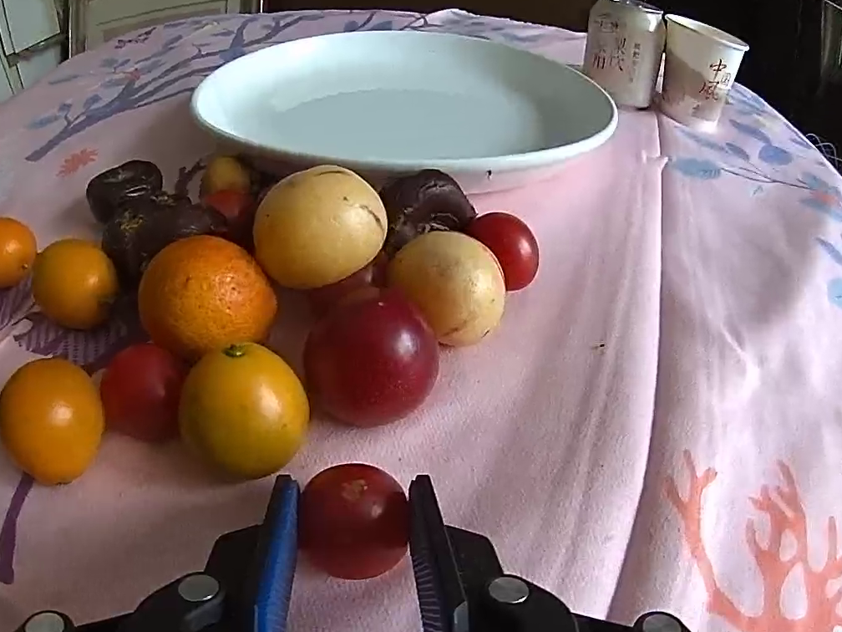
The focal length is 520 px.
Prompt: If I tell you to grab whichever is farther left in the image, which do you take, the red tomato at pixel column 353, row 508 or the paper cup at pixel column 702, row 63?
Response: the red tomato

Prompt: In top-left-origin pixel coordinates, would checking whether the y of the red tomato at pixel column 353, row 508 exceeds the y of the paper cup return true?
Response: yes

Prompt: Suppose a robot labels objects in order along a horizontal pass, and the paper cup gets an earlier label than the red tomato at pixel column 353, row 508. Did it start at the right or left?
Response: right

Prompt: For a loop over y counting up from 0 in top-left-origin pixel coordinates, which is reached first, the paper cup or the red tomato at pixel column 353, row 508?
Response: the paper cup

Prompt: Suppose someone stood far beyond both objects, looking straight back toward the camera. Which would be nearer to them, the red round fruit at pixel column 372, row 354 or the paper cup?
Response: the paper cup

